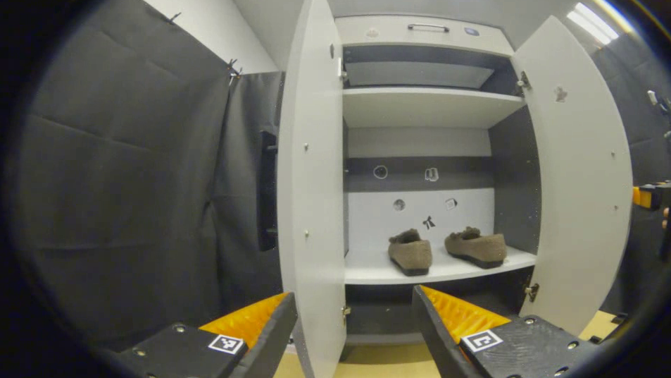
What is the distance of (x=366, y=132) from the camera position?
70.0 cm

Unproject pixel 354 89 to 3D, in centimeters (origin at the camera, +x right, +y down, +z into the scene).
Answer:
(4.1, -25.4, 46.4)

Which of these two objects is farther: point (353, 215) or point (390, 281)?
point (353, 215)

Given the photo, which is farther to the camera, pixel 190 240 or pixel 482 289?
pixel 190 240

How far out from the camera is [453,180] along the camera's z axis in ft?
2.041

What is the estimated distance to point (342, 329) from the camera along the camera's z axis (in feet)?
1.286

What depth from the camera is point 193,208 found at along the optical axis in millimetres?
845

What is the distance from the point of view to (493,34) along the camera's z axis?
36.0 centimetres

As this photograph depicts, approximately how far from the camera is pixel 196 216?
2.821 ft

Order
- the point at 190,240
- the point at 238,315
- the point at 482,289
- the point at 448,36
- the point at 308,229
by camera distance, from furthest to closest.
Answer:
the point at 190,240, the point at 482,289, the point at 448,36, the point at 308,229, the point at 238,315

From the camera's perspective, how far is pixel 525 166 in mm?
432

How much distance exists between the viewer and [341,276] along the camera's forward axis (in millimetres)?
406

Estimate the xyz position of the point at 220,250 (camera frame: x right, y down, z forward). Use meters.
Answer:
(-0.562, 0.340, 0.964)

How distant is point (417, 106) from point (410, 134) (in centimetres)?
16.0

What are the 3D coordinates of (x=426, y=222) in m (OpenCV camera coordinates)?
(0.271, 0.117, 0.631)

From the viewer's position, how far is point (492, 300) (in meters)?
0.505

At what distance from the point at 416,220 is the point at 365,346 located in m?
0.432

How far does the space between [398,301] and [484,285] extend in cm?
30.8

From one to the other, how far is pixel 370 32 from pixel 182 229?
1.031 m

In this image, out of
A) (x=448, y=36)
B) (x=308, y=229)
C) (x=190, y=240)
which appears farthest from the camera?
(x=190, y=240)

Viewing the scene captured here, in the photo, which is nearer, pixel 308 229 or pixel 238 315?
pixel 238 315

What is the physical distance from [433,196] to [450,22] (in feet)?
1.967

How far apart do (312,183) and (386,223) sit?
467 mm
